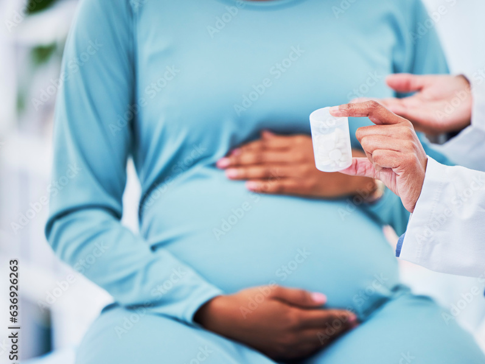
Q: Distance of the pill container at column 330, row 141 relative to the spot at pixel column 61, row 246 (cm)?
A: Just about 42.3 cm.
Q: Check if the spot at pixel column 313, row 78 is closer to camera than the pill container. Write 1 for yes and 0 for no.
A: 0
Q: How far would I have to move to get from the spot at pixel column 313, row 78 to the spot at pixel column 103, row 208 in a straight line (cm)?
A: Somewhere around 37.5 cm.
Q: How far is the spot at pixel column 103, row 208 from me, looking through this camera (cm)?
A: The depth is 99.4 cm.
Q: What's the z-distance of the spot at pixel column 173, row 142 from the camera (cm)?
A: About 102.6 cm from the camera.
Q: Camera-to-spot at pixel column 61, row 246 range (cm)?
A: 95.8 cm from the camera.
